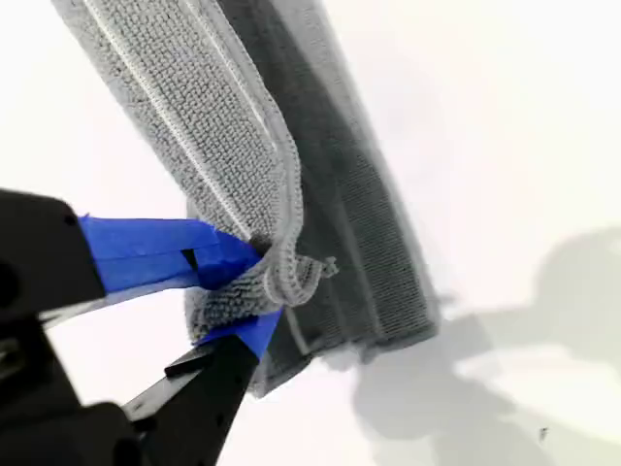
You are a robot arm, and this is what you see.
Operator: Determine whether point (537, 102) is positioned farther from the camera than point (9, 38).
Robot: no
Operator: 0.3 metres — is point (477, 404) closer than that to the camera?
Robot: yes
Operator: What's the z-distance of point (479, 302) from the camera? Roughly is fine.
Robot: about 0.17 metres
